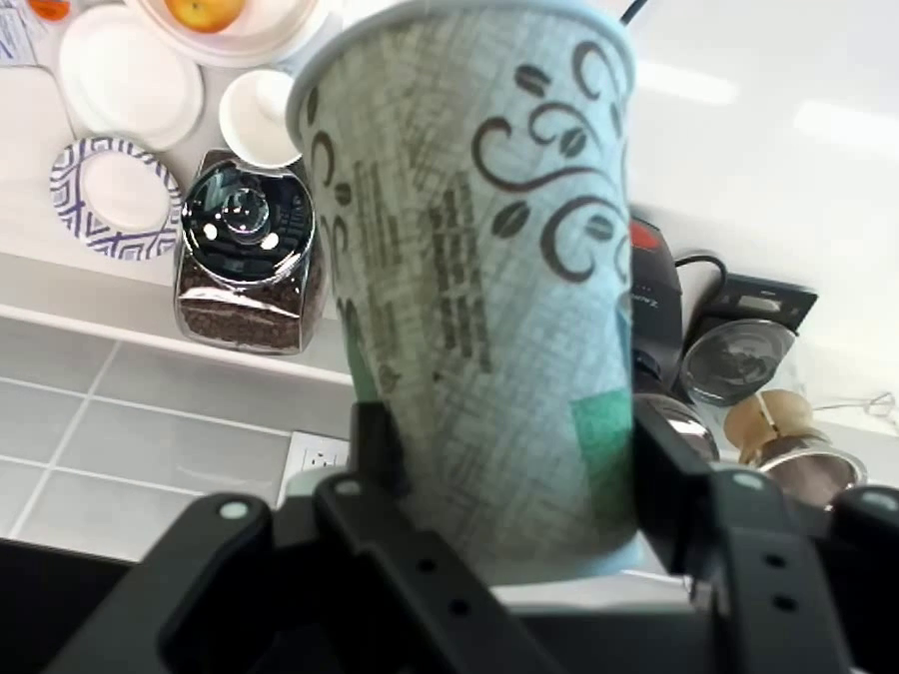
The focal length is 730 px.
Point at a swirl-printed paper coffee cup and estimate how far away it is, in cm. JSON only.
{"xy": [458, 103], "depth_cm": 13.8}
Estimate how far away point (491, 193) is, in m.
0.139
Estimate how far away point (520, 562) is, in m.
0.145
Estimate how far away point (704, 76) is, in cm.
74.0
